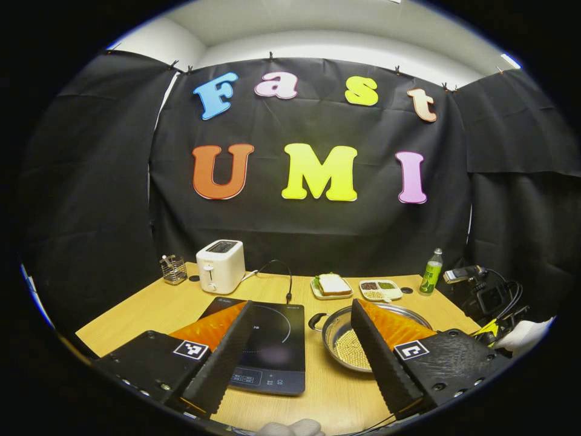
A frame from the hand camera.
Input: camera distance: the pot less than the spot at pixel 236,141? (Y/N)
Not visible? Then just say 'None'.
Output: Y
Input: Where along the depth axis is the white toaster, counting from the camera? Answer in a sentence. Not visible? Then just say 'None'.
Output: It's about 54.0 centimetres away.
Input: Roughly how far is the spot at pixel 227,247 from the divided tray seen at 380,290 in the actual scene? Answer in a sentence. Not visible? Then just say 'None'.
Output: That's roughly 55.2 centimetres.
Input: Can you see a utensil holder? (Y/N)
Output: Y
